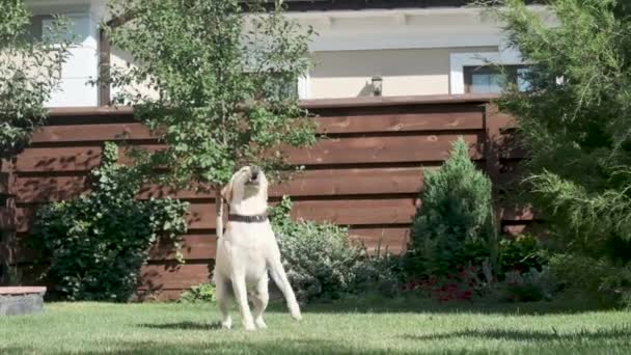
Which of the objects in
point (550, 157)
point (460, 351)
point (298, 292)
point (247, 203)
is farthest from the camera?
point (298, 292)

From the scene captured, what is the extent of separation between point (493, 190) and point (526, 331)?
530cm

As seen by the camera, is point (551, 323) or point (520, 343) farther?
point (551, 323)

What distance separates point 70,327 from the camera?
8.48 m

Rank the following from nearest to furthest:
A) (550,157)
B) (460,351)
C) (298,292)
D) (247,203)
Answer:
1. (460,351)
2. (247,203)
3. (550,157)
4. (298,292)

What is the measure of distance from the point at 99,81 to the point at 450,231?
4411mm

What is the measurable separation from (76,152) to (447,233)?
4707 mm

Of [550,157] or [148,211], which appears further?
[148,211]

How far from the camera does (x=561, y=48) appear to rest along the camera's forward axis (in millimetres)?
9531

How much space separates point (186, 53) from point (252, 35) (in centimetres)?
222

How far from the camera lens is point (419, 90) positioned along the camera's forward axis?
1609 centimetres

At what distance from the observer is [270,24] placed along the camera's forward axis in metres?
12.1

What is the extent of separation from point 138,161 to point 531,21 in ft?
15.5

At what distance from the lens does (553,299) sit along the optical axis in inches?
430

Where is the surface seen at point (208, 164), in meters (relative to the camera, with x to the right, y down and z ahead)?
(-1.13, -0.14, 11.12)

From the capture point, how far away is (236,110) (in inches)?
460

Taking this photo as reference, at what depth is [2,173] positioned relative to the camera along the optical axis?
43.0ft

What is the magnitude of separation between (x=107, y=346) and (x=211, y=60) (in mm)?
5229

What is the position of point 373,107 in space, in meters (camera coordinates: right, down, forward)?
(0.70, -0.85, 12.79)

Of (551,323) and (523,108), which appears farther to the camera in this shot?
(523,108)

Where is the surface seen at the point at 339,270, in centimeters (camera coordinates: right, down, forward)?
(27, 104, 1184)

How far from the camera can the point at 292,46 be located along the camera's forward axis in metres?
12.0

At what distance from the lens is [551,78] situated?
32.8ft
